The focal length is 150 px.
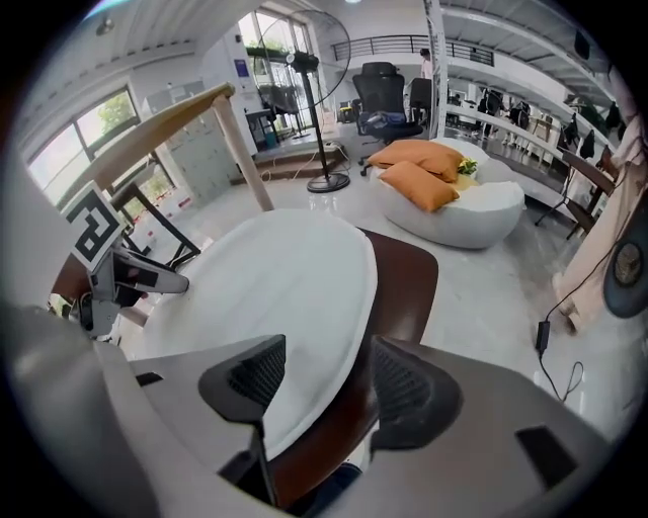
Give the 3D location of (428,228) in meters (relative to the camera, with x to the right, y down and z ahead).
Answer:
(0.501, -0.148, 0.672)

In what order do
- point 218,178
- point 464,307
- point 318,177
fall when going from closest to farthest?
point 464,307
point 318,177
point 218,178

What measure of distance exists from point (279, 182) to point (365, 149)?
114.3cm

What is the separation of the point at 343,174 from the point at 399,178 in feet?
3.152

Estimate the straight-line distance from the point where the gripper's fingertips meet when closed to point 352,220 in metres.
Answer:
0.949

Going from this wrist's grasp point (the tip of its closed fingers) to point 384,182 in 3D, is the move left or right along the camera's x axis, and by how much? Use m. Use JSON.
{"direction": "right", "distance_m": 0.322}

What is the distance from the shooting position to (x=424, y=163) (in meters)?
0.684

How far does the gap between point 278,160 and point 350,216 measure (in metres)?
1.764

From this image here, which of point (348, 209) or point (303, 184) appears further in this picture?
point (303, 184)

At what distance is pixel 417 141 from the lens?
827 mm

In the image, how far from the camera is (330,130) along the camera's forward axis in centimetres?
272.3

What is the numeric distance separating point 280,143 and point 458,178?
342.0 cm

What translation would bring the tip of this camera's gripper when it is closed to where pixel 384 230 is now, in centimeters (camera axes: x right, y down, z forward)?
(34.2, -21.7, 76.1)

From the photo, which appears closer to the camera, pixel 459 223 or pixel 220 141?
pixel 459 223

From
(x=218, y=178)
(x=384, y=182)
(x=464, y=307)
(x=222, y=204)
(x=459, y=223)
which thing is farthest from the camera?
(x=218, y=178)

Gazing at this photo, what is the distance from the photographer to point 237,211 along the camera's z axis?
1508mm

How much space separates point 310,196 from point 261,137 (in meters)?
2.967

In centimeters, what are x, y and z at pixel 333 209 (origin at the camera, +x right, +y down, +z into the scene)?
(4.6, -35.9, 111.4)

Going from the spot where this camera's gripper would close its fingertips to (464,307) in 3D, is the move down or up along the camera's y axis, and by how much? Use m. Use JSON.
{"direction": "down", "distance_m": 0.148}

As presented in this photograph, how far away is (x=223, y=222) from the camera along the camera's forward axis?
1437mm

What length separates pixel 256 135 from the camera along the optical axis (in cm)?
267.2

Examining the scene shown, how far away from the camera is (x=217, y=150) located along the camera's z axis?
1.884m

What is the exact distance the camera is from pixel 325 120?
4321 mm

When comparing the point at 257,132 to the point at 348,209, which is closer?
the point at 348,209

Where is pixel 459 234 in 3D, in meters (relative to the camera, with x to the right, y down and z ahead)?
(0.622, -0.112, 0.589)

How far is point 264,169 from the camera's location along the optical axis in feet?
6.748

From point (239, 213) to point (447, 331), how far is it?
185.4 centimetres
